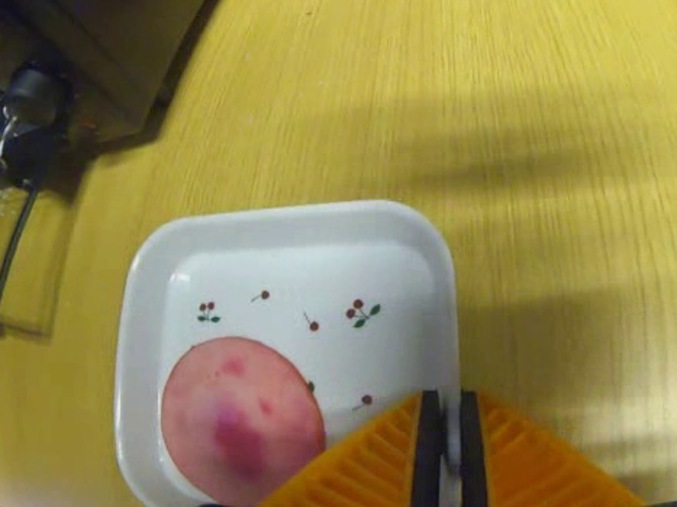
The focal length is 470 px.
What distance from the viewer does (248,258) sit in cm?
20.8

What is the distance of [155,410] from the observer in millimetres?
201

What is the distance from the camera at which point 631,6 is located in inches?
7.01

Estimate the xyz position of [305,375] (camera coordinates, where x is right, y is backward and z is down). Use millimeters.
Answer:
(-15, -179, 54)

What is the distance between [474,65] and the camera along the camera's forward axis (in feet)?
0.657

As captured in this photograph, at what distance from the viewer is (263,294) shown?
199 mm

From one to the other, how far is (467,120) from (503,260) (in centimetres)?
7.4

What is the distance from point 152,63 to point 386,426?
263mm

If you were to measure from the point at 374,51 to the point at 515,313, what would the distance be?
16.8 centimetres

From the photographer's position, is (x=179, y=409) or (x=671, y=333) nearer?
(x=671, y=333)

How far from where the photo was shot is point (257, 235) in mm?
201

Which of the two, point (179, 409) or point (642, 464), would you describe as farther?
point (179, 409)

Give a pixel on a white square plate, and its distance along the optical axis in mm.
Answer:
(286, 275), 197 mm

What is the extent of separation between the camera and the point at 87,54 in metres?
0.208

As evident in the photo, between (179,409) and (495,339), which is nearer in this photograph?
(495,339)

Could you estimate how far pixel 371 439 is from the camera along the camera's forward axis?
0.399ft

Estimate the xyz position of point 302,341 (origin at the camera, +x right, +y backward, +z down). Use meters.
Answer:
(-0.015, -0.185, 0.039)

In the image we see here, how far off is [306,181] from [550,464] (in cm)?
16.4
